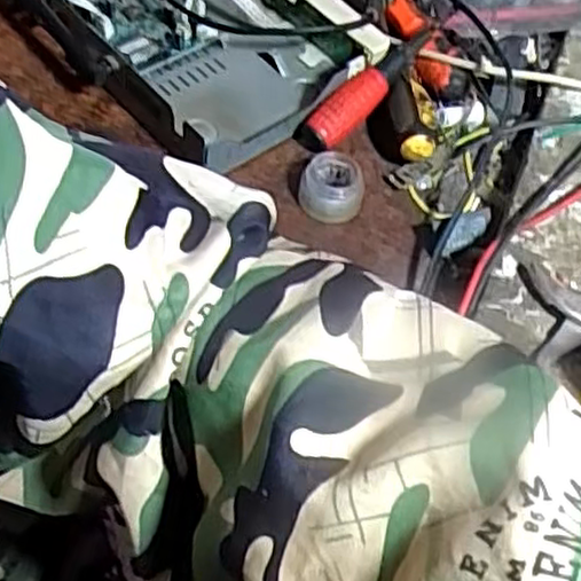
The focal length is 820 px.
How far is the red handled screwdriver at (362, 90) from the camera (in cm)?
47.3
